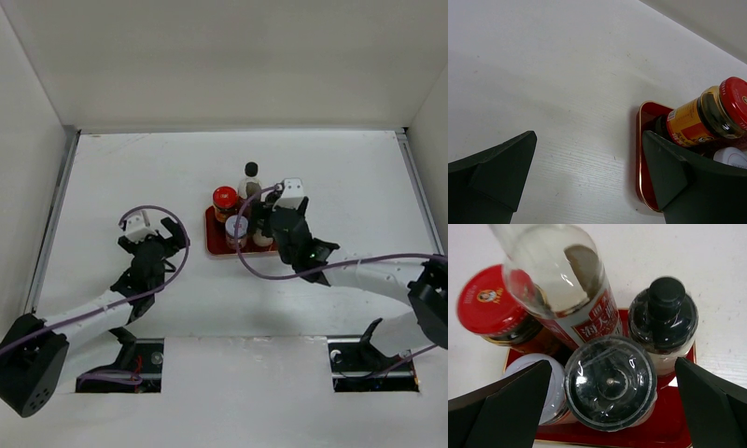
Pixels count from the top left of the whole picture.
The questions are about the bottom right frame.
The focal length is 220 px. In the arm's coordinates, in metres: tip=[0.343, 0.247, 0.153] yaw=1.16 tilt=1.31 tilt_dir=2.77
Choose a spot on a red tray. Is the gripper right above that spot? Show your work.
Red tray: at (666, 429)
Spot straight below the gripper: (612, 363)
Gap right in the picture ≈ 0.037 m
Gap up in the picture ≈ -0.038 m
Picture right, in the arm's axes = (cos(yaw), sin(yaw)) = (cos(1.16), sin(1.16)) = (0.399, 0.917)
Picture up, in the arm's axes = (-sin(yaw), cos(yaw)) = (-0.917, 0.399)
Move = gap right * picture right + gap up * picture up = 0.037 * (0.399, 0.917) + (-0.038) * (-0.917, 0.399) = (0.050, 0.019) m
Target = tip + move = (0.343, 0.247) + (0.050, 0.019) = (0.393, 0.266) m
Length of the move = sqrt(0.050^2 + 0.019^2) = 0.053 m
Lined up (within 0.02 m)? 0.053 >= 0.02, so no
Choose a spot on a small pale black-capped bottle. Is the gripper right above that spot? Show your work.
Small pale black-capped bottle: at (663, 313)
Spot straight below the gripper: (612, 363)
Gap right in the picture ≈ 0.038 m
Gap up in the picture ≈ 0.034 m
Picture right, in the arm's axes = (cos(yaw), sin(yaw)) = (cos(1.16), sin(1.16)) = (0.399, 0.917)
Picture up, in the arm's axes = (-sin(yaw), cos(yaw)) = (-0.917, 0.399)
Move = gap right * picture right + gap up * picture up = 0.038 * (0.399, 0.917) + 0.034 * (-0.917, 0.399) = (-0.016, 0.048) m
Target = tip + move = (0.343, 0.247) + (-0.016, 0.048) = (0.327, 0.295) m
Length of the move = sqrt((-0.016)^2 + 0.048^2) = 0.051 m
Lined up (within 0.02 m)? 0.051 >= 0.02, so no
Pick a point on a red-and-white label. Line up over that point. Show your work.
Red-and-white label: at (598, 319)
Spot straight below the gripper: (612, 363)
Gap right in the picture ≈ -0.010 m
Gap up in the picture ≈ 0.034 m
Picture right, in the arm's axes = (cos(yaw), sin(yaw)) = (cos(1.16), sin(1.16)) = (0.399, 0.917)
Picture up, in the arm's axes = (-sin(yaw), cos(yaw)) = (-0.917, 0.399)
Move = gap right * picture right + gap up * picture up = -0.010 * (0.399, 0.917) + 0.034 * (-0.917, 0.399) = (-0.035, 0.004) m
Target = tip + move = (0.343, 0.247) + (-0.035, 0.004) = (0.308, 0.251) m
Length of the move = sqrt((-0.035)^2 + 0.004^2) = 0.035 m
Already lined up (within 0.02 m)? 0.035 >= 0.02, so no
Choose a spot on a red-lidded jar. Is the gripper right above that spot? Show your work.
Red-lidded jar: at (487, 303)
Spot straight below the gripper: (612, 363)
Gap right in the picture ≈ -0.099 m
Gap up in the picture ≈ 0.053 m
Picture right, in the arm's axes = (cos(yaw), sin(yaw)) = (cos(1.16), sin(1.16)) = (0.399, 0.917)
Picture up, in the arm's axes = (-sin(yaw), cos(yaw)) = (-0.917, 0.399)
Move = gap right * picture right + gap up * picture up = -0.099 * (0.399, 0.917) + 0.053 * (-0.917, 0.399) = (-0.088, -0.070) m
Target = tip + move = (0.343, 0.247) + (-0.088, -0.070) = (0.255, 0.177) m
Length of the move = sqrt((-0.088)^2 + (-0.070)^2) = 0.112 m
Lined up (within 0.02 m)? 0.112 >= 0.02, so no
